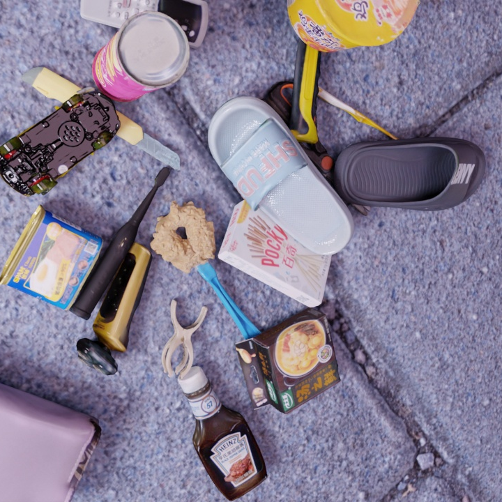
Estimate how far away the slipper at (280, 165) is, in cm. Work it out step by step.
Edges: (222, 105), (334, 253)
True size across the line of sight ≈ 23.7 cm
Apparent size = √((334 − 222)² + (253 − 105)²) = 186 px
Focal length ≈ 640 px
Distance = focal length × true size ÷ apparent size = 640 × 23.7 ÷ 186 = 81.5 cm
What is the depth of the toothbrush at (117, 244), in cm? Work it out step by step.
Edges: (169, 168), (77, 315)
True size across the line of sight ≈ 21.4 cm
Apparent size = √((169 − 77)² + (315 − 168)²) = 173 px
Distance = focal length × true size ÷ apparent size = 640 × 21.4 ÷ 173 = 79.2 cm
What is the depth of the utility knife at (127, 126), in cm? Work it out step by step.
Edges: (27, 71), (179, 159)
True size across the line of sight ≈ 21.3 cm
Apparent size = √((179 − 27)² + (159 − 71)²) = 176 px
Distance = focal length × true size ÷ apparent size = 640 × 21.3 ÷ 176 = 77.5 cm
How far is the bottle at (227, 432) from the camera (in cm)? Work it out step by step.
Edges: (188, 370), (249, 491)
True size across the line of sight ≈ 18.6 cm
Apparent size = √((249 − 188)² + (491 − 370)²) = 136 px
Distance = focal length × true size ÷ apparent size = 640 × 18.6 ÷ 136 = 87.5 cm
